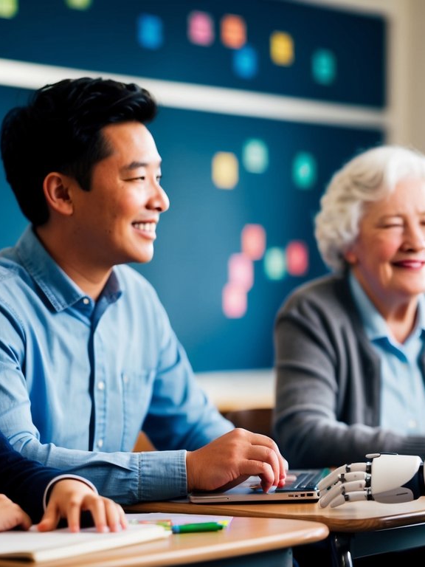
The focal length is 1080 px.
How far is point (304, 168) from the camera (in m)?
5.094
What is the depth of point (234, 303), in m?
4.844
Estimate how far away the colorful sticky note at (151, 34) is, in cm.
457.4
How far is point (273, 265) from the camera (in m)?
5.000
